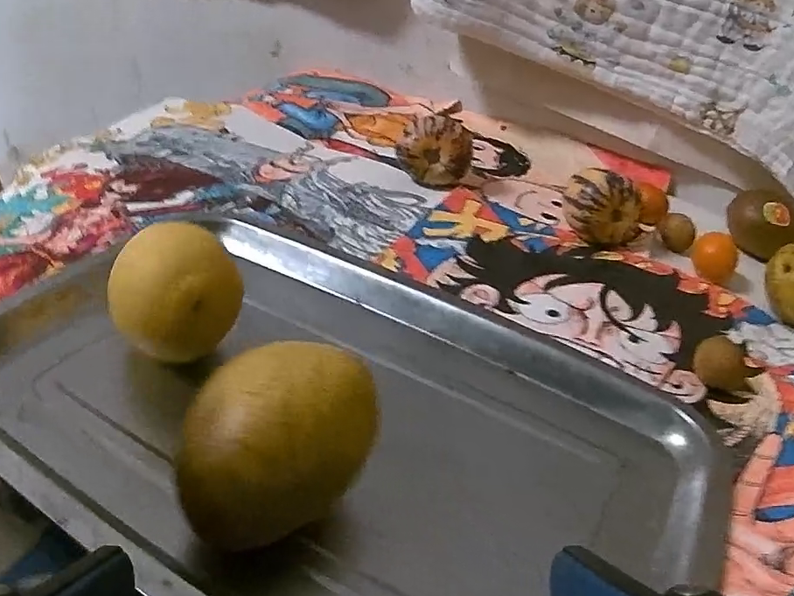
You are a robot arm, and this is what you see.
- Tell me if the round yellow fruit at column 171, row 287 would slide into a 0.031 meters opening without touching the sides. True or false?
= false
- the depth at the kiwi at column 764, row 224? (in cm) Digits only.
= 40.5
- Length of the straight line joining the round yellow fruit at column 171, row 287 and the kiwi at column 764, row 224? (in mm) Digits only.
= 425
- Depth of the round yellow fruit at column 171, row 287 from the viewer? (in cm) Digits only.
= 23.7
